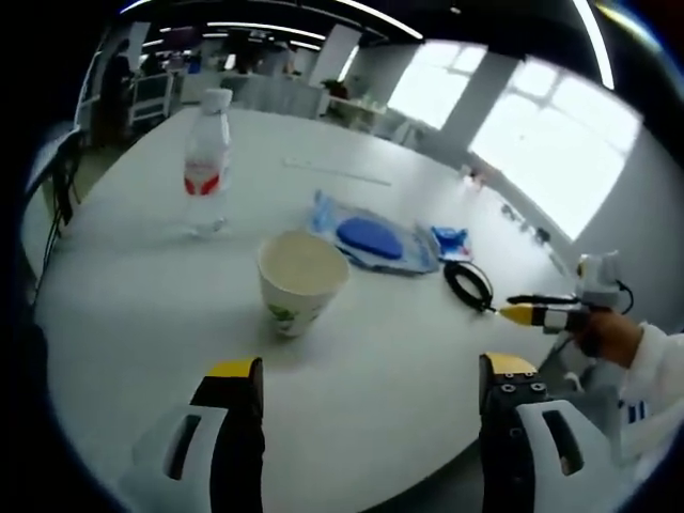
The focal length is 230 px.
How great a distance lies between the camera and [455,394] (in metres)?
0.222

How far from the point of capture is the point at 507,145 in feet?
6.603

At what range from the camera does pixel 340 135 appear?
834 millimetres

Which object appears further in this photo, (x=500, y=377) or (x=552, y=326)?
(x=552, y=326)

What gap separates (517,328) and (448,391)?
0.259 metres

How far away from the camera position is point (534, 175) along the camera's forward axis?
1811 millimetres

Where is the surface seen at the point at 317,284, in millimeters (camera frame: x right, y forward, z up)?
(-41, 198, -19)

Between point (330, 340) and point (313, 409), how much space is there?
0.075m

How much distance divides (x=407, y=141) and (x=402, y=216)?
8.913 ft

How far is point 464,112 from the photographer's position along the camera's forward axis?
93.67 inches

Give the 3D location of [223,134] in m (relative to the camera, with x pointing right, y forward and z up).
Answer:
(-0.143, 0.171, 0.131)

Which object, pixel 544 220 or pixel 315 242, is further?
pixel 544 220

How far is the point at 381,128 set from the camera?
271.5 cm

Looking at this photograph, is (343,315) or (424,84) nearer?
(343,315)

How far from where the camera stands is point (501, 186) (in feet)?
6.997

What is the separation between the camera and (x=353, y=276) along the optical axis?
0.975ft

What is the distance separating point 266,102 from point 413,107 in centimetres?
315.2

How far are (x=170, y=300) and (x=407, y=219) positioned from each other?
1.477 feet

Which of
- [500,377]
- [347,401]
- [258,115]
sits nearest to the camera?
[500,377]

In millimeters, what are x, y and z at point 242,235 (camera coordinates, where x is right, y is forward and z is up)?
(-160, 266, 36)

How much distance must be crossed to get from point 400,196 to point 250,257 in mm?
425

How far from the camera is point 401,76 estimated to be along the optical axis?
10.666 feet

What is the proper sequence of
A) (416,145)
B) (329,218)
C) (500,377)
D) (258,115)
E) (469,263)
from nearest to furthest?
(500,377), (329,218), (469,263), (258,115), (416,145)
